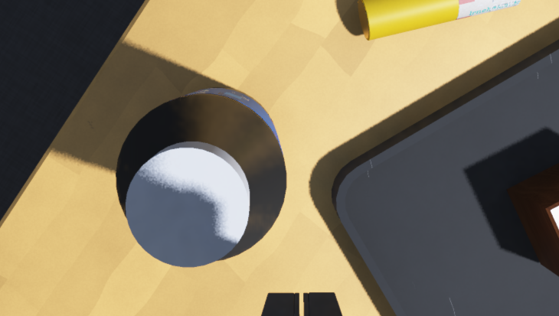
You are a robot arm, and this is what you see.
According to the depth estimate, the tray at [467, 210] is 0.27 m from the camera.
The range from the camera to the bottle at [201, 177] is 0.15 m.
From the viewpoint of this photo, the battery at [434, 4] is 0.24 m away.
